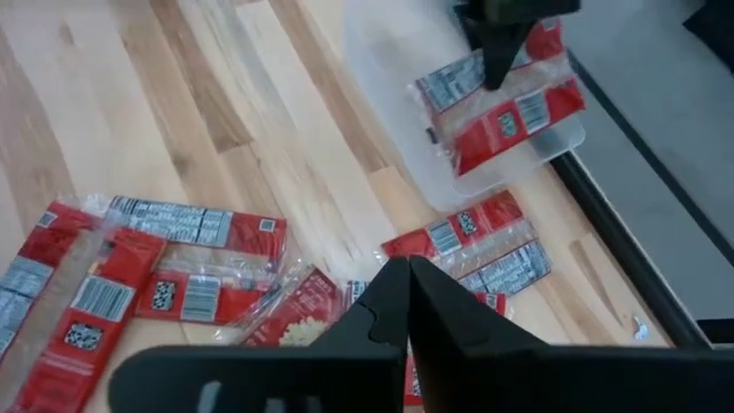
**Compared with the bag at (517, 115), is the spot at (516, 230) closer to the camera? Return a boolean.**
False

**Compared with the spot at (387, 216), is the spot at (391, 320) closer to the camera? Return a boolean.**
True

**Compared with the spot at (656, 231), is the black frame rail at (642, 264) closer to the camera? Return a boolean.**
True

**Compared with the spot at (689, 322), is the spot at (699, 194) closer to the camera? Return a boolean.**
False

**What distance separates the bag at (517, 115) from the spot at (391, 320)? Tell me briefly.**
That's roughly 33.2 centimeters.

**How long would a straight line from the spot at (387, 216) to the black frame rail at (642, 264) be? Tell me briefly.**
About 30.5 centimeters apart.

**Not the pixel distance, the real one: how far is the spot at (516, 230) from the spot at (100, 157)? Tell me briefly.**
It comes to 44.4 centimeters.

